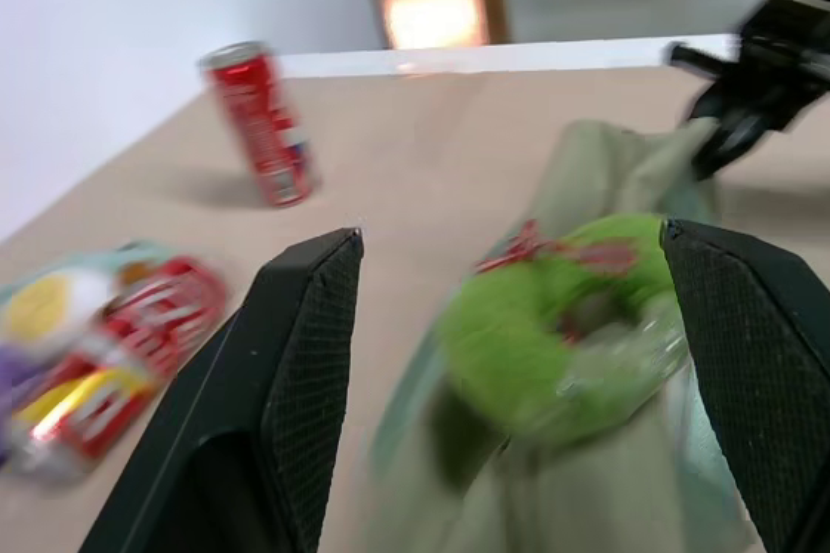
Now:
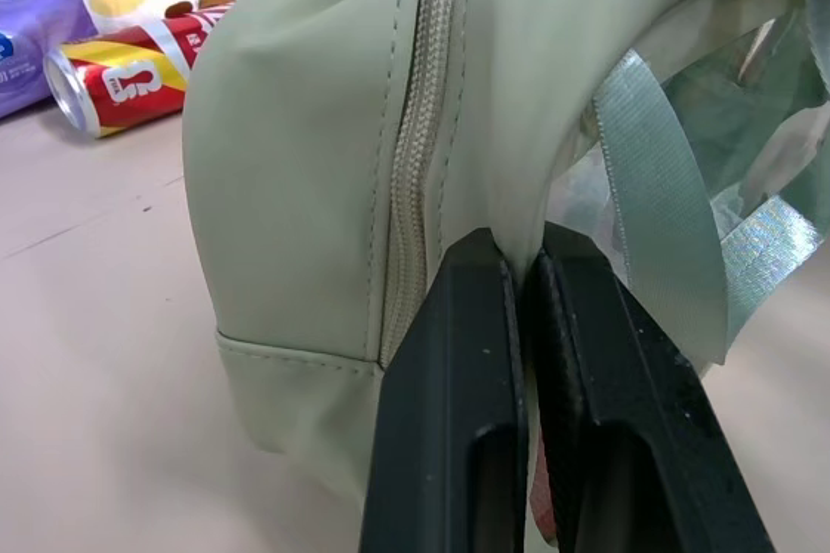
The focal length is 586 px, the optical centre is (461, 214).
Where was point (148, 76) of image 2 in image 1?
[113, 397]
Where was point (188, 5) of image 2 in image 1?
[108, 297]
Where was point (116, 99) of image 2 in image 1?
[89, 436]
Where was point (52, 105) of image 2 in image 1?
[10, 454]
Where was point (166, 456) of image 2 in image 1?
out of view
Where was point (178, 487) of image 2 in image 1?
out of view
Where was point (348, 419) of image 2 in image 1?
out of view
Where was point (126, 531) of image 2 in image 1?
out of view
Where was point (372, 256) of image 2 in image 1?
out of view
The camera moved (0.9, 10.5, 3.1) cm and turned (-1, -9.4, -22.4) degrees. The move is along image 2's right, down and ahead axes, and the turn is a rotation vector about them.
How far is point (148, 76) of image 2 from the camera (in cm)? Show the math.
Same point in image 1: (113, 397)
Lens distortion: small
With the camera's turn undone = (113, 397) rotated by (1, 9.4, 22.4) degrees = (195, 255)
Shift in y = 255 - 76 = 179 px
Pixels from centre = 255 - 214 = 41 px
Depth = (focal length * move down - pixels from centre * move ahead) / shift = (586 * 10.5 - 41 * 3.1) / 179 = (6153 - 127.1) / 179 = 6025.9 / 179 = 33.7 cm
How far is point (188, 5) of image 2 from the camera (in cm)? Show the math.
Same point in image 1: (108, 297)
Lens distortion: small
With the camera's turn undone = (108, 297) rotated by (1, 9.4, 22.4) degrees = (224, 169)
Shift in y = 169 - 5 = 164 px
Pixels from centre = 169 - 214 = -45 px
Depth = (focal length * move down - pixels from centre * move ahead) / shift = (586 * 10.5 - (-45) * 3.1) / 164 = (6153 - (-139.5)) / 164 = 6292.5 / 164 = 38.4 cm
